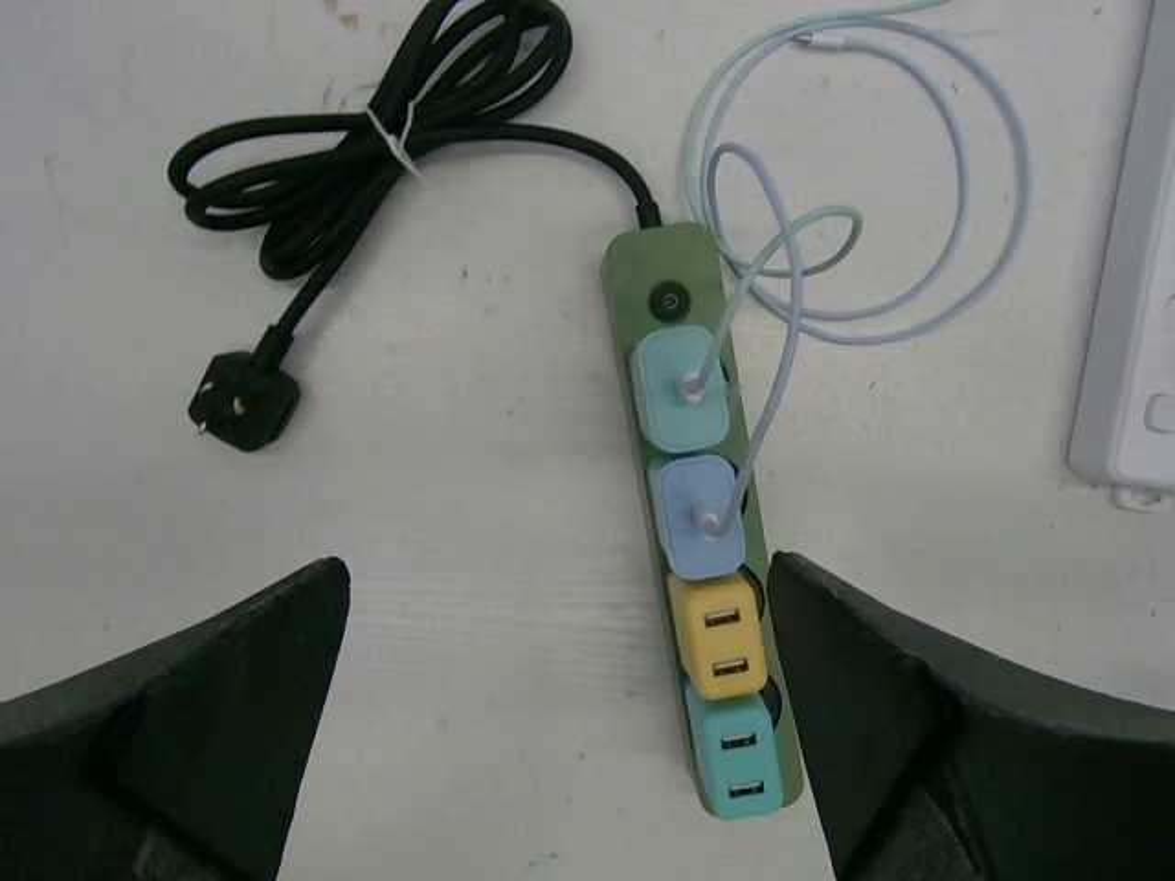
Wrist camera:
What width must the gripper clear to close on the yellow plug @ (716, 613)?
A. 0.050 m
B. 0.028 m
B. 0.028 m
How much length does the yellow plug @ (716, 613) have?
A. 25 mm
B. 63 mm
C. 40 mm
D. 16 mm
C. 40 mm
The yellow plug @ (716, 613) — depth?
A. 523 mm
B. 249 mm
B. 249 mm
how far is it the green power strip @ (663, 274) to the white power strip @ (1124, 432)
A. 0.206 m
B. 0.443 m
A. 0.206 m
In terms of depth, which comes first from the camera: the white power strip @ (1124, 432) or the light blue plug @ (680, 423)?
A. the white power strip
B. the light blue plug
B. the light blue plug
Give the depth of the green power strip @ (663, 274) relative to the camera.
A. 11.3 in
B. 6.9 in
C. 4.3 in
A. 11.3 in
